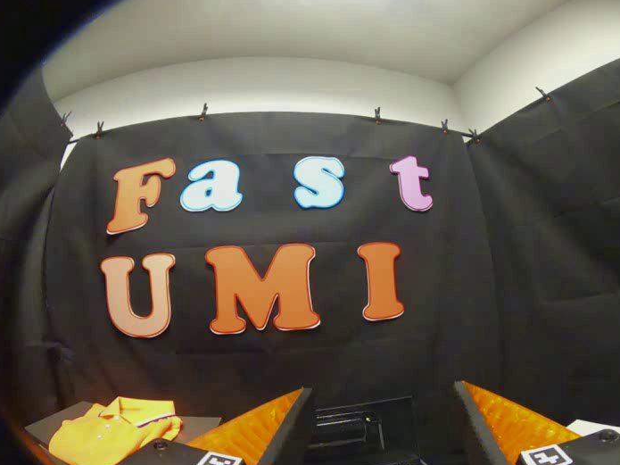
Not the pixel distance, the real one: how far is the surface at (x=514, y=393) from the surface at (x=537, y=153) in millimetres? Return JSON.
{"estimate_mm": 1268}

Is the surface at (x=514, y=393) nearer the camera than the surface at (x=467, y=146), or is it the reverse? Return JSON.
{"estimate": "surface at (x=514, y=393)"}

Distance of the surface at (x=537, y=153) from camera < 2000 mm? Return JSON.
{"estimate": true}

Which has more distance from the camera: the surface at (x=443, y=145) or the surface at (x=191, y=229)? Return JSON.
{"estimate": "surface at (x=443, y=145)"}

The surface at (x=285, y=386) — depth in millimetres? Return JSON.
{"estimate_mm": 872}

